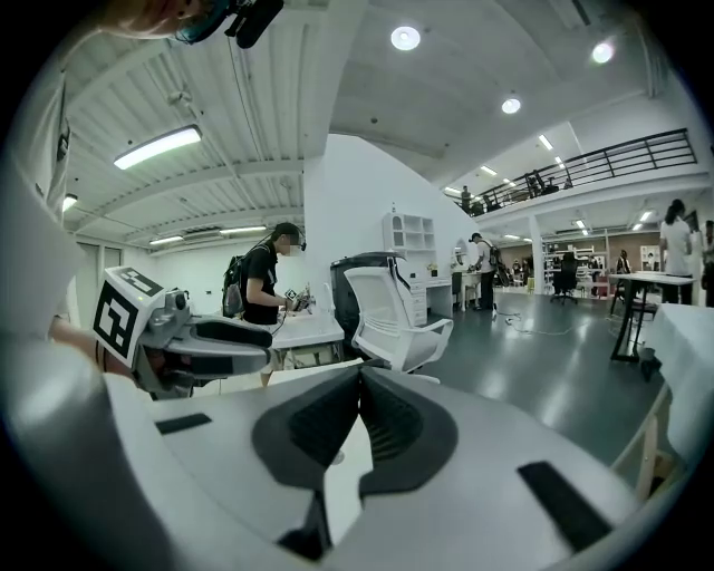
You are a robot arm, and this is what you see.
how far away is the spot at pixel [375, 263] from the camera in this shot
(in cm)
151.2 cm
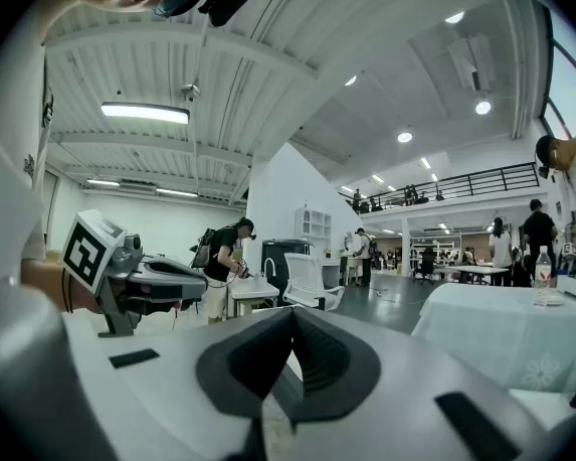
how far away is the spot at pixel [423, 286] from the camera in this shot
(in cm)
342.9 cm
